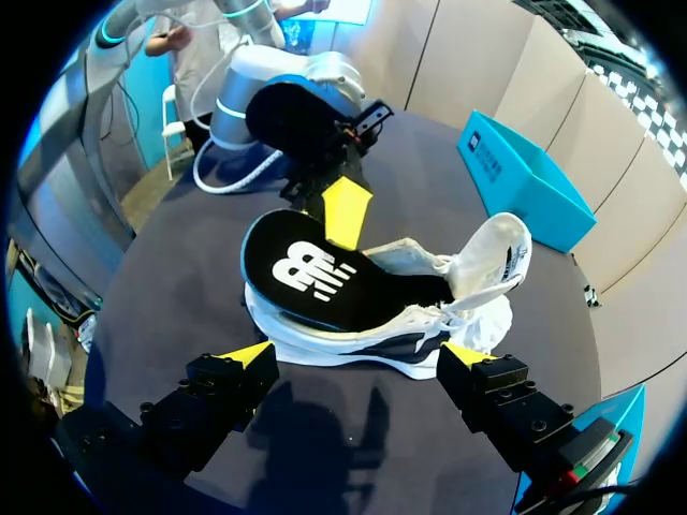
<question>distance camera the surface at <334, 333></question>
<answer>roughly 0.153 metres</answer>
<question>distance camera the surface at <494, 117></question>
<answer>roughly 1.241 metres</answer>
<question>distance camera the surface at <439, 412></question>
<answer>roughly 0.200 metres</answer>
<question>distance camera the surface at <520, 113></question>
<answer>roughly 1.130 metres</answer>
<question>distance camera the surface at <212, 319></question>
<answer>roughly 0.213 metres</answer>
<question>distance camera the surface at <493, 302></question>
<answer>roughly 0.219 metres</answer>
